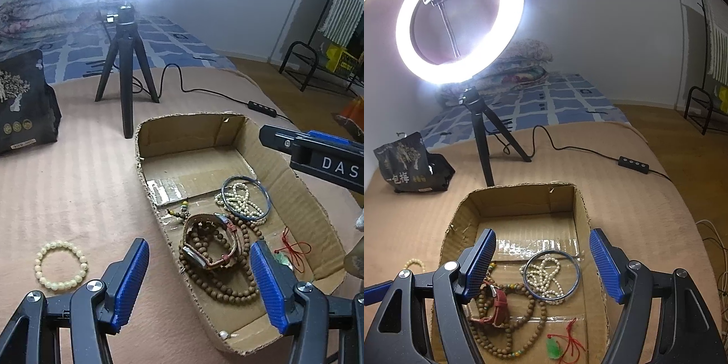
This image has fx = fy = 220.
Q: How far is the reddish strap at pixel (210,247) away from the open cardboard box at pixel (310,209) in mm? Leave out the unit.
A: 130
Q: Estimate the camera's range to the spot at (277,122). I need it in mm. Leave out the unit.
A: 434
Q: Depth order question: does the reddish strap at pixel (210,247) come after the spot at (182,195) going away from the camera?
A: No
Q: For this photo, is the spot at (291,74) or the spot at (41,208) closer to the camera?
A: spot at (41,208)
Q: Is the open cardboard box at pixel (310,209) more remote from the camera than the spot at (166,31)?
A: No
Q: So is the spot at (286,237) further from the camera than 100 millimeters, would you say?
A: Yes
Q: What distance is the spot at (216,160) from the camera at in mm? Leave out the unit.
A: 311
